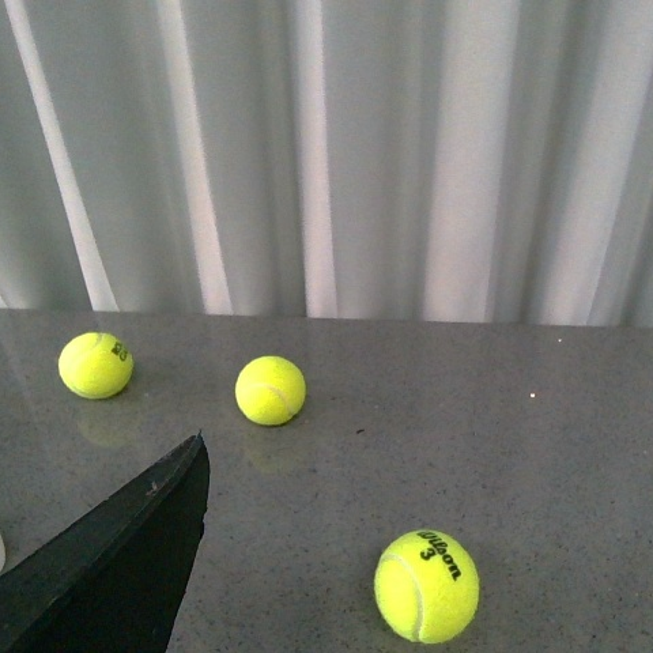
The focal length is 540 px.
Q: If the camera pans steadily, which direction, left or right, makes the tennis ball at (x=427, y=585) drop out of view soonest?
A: left
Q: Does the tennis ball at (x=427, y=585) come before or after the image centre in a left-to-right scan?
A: after
